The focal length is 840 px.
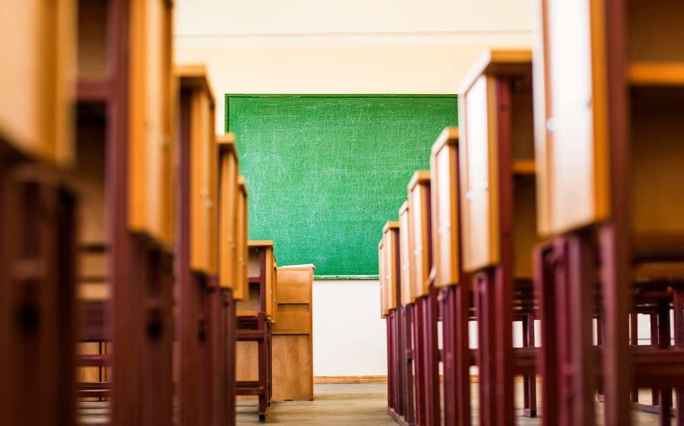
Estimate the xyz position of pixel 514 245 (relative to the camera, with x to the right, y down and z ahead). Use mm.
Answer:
(479, 90, 2350)

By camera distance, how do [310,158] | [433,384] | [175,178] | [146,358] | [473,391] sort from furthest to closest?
1. [310,158]
2. [473,391]
3. [433,384]
4. [175,178]
5. [146,358]

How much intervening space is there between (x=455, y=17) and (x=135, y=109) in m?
6.28

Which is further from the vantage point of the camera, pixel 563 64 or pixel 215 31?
pixel 215 31

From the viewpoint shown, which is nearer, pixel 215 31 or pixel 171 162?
pixel 171 162

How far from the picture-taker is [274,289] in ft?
17.8

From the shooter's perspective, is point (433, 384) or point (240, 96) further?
point (240, 96)

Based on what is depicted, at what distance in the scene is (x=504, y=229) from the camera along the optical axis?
2195mm

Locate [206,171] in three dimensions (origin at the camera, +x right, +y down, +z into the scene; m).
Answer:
(-0.41, -0.12, 2.54)

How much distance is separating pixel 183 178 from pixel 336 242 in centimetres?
506

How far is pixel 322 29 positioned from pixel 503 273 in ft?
18.9

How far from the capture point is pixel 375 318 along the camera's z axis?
7578mm

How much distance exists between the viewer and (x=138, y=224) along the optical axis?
161 cm

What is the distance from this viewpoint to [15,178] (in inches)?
41.9

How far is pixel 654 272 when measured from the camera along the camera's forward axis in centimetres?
243

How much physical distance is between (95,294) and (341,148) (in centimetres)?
539

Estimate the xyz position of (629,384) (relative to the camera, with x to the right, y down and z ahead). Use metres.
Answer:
(0.50, 0.30, 1.48)

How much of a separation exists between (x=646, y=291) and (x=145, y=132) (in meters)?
2.62

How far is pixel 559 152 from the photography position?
1.70 meters

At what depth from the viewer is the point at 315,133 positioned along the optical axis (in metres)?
7.58

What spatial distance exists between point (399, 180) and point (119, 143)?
604 cm

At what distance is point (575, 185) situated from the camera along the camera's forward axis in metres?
1.58

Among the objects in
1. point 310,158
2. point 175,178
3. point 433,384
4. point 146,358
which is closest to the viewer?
point 146,358
